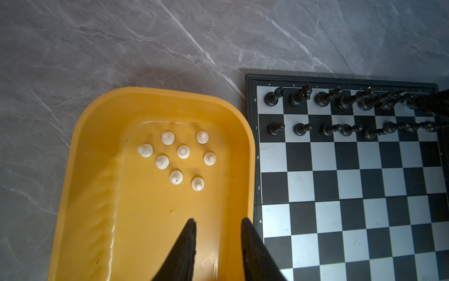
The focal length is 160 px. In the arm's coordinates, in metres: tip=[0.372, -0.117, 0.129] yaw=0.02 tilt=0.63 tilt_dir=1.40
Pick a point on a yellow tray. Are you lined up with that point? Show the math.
Yellow tray: at (97, 146)
Going straight down, the gripper lands at: (206, 193)
Gap right in the image ≈ -0.112 m
Gap up in the image ≈ 0.053 m
Image right, in the arm's axes = (cos(yaw), sin(yaw)) = (cos(0.02), sin(0.02)) = (1.000, 0.020)
Image up, in the arm's axes = (-sin(yaw), cos(yaw)) = (-0.020, 1.000)
Move = gap right × image right + gap up × image up = -0.112 × (1.000, 0.020) + 0.053 × (-0.020, 1.000) = (-0.113, 0.051) m
Target = tip + move = (0.372, -0.117) + (-0.113, 0.051) = (0.259, -0.066) m
Length of the move = √((-0.113)² + 0.051²) = 0.124 m
Lined up (within 0.02 m)? 0.124 ≥ 0.02, so no
